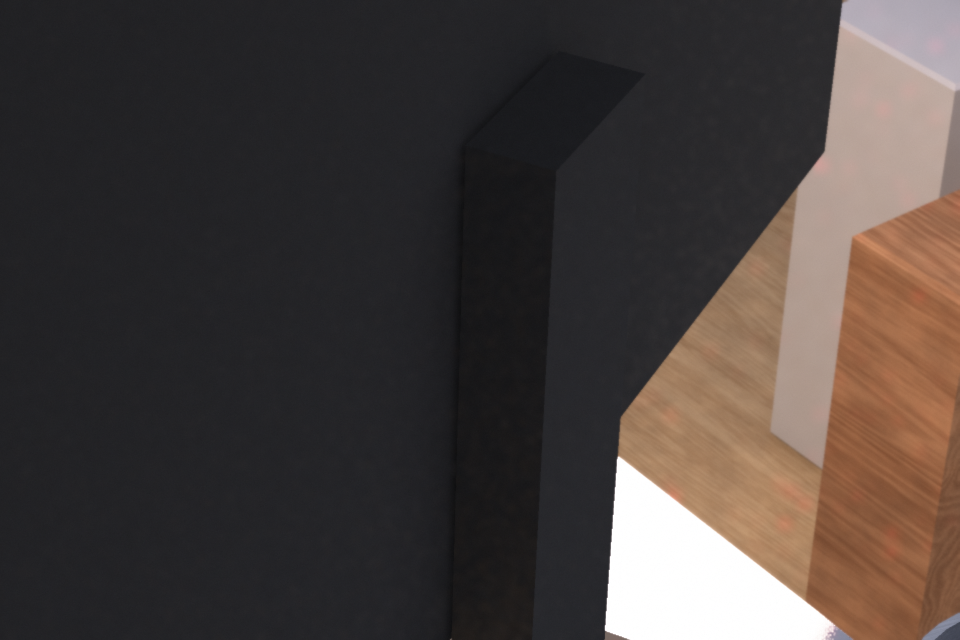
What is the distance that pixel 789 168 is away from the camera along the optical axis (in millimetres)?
948

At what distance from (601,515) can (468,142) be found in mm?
150

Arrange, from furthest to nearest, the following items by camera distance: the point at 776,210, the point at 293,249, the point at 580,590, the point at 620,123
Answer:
the point at 776,210 > the point at 580,590 > the point at 620,123 > the point at 293,249

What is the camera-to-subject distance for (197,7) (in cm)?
52.1

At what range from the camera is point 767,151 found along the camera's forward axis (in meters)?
0.916

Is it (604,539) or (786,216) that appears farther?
(786,216)

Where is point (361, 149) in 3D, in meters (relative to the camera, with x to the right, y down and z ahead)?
(-0.027, -0.039, 0.610)

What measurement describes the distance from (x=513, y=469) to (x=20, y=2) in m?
0.281

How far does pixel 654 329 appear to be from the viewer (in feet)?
2.805

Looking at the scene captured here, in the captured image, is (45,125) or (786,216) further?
(786,216)

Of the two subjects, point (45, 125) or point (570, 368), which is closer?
point (45, 125)

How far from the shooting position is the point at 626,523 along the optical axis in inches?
38.83

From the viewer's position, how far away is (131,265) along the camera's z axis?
52.6 cm

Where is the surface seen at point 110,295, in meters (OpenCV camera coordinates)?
(-0.073, -0.005, 0.521)

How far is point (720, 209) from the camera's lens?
0.884 metres

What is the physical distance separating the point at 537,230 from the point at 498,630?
136 millimetres

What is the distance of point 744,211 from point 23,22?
478mm

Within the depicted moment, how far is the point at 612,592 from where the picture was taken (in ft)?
3.130

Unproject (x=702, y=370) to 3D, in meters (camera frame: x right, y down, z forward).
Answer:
(0.225, 0.051, 2.683)

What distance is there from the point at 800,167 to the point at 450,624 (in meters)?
0.279

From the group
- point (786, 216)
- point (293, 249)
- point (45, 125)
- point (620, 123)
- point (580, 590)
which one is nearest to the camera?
point (45, 125)

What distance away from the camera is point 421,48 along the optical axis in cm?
62.4

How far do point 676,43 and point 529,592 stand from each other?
175mm
